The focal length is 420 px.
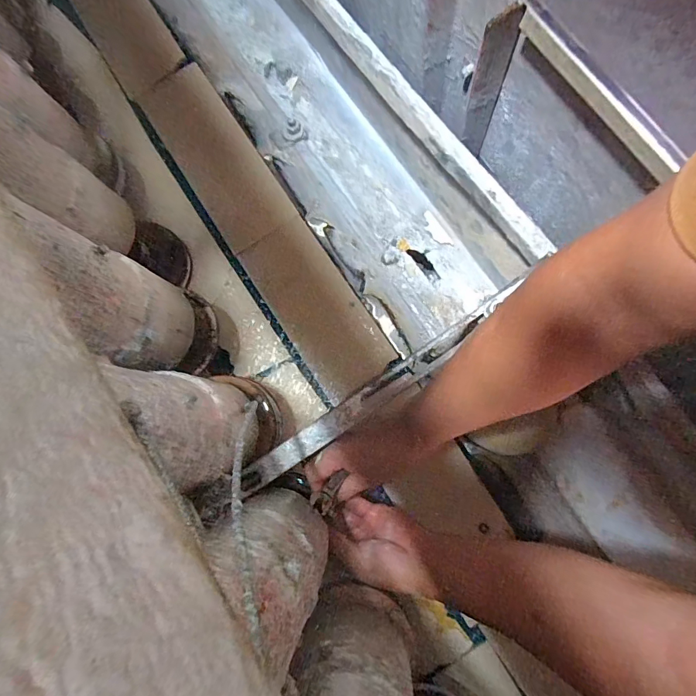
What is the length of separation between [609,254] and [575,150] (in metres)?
0.281

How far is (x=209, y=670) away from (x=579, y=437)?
1.889ft

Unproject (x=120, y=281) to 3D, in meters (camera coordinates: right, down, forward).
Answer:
(-0.180, -0.053, 0.335)

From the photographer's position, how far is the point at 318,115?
657 millimetres

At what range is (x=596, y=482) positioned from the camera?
559 mm

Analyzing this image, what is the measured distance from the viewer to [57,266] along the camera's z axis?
0.270 metres

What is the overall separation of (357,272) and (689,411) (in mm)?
410

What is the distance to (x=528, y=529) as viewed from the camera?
1.760 ft

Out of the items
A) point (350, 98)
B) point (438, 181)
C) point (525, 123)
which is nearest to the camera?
point (525, 123)

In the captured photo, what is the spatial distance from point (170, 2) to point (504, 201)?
0.652 meters

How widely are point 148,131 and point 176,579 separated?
72.6cm

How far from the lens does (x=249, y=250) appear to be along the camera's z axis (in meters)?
0.611

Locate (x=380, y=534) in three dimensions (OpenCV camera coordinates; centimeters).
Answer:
(3.5, 20.2, 46.0)

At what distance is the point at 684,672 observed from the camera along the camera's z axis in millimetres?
259

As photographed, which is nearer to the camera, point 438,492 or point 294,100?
point 438,492

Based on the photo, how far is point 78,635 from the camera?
6.6cm

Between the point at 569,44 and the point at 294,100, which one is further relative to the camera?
the point at 294,100

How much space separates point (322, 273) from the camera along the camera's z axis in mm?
606

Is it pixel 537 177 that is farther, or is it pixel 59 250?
pixel 537 177

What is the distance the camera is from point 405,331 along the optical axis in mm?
588

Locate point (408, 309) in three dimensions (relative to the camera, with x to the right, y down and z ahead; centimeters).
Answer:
(8.5, -5.4, 59.6)

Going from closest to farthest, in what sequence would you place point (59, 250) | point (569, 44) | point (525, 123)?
point (59, 250) < point (569, 44) < point (525, 123)

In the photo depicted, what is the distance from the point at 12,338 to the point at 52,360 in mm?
11
